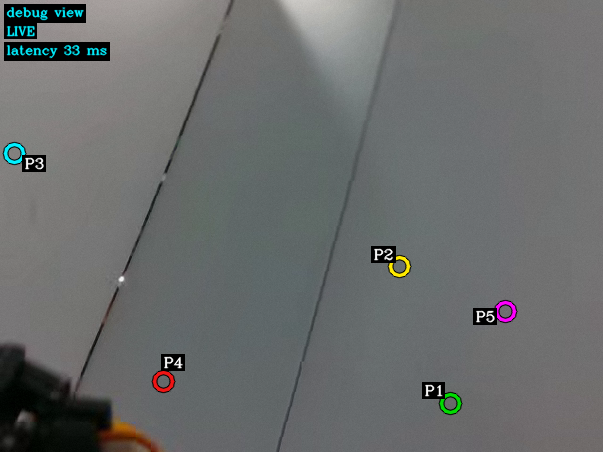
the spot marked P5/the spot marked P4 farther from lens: The spot marked P4.
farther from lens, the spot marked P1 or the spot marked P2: The spot marked P2.
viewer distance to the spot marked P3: 82 cm.
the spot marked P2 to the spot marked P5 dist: 13 cm.
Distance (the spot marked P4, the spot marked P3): 39 cm.
